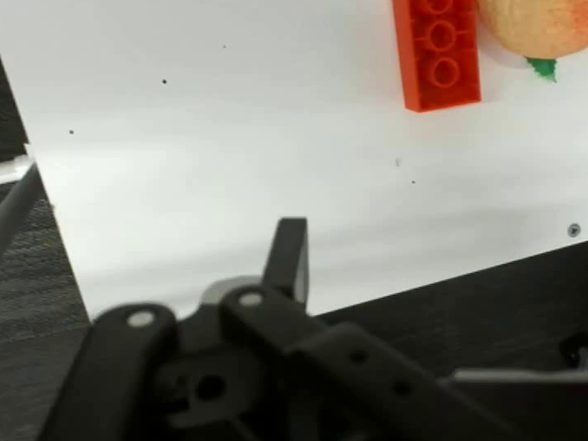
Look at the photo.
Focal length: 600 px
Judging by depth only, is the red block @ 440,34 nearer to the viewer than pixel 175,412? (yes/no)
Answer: no
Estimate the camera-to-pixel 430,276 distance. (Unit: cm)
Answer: 32.2
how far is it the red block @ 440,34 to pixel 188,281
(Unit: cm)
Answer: 16.7
